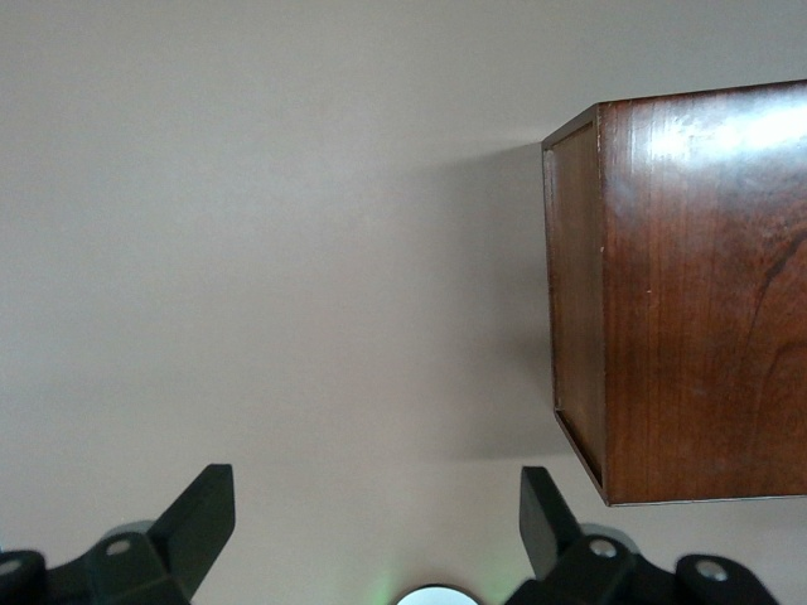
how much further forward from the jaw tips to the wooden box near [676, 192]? 0.228 metres from the fingertips.
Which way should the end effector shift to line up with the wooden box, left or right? From what I can see, right.
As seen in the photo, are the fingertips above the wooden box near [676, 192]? No.
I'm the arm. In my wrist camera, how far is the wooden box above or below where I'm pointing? Around 0.133 metres up, I think.
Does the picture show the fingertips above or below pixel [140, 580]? In the picture, the fingertips are above pixel [140, 580].
